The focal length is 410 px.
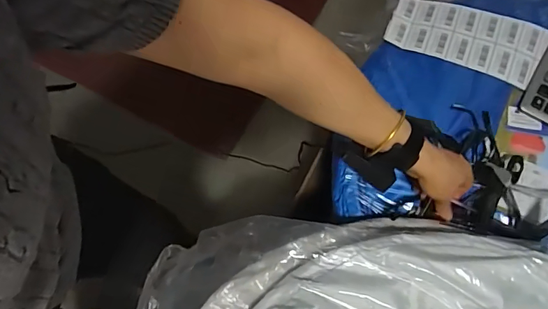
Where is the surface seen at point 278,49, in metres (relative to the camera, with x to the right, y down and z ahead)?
(0.006, -0.085, 0.338)

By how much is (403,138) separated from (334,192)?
0.18 meters

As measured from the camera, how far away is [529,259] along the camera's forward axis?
1.410ft

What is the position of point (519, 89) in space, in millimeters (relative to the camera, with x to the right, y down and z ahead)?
(359, -94, 559)

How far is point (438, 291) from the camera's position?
430 mm

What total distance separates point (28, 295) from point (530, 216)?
1.865 ft

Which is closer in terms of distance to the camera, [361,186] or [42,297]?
[42,297]

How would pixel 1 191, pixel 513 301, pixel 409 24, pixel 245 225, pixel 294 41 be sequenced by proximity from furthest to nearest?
pixel 409 24 → pixel 245 225 → pixel 513 301 → pixel 294 41 → pixel 1 191

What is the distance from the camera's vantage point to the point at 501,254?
437mm

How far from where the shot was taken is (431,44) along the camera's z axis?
58.7 centimetres

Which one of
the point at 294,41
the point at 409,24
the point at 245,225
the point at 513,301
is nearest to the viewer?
the point at 294,41

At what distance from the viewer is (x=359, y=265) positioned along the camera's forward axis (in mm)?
459

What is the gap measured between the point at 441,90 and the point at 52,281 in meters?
0.51

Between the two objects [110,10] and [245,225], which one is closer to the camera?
[110,10]

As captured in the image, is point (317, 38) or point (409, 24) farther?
point (409, 24)

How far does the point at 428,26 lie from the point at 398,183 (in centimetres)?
24.6

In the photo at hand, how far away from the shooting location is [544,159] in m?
0.54

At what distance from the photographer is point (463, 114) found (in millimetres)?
551

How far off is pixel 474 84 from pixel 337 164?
22.9 centimetres

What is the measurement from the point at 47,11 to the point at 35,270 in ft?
0.73

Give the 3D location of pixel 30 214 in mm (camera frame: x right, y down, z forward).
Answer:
(-137, 35, 257)

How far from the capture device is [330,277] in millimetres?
457

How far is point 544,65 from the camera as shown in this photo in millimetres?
556
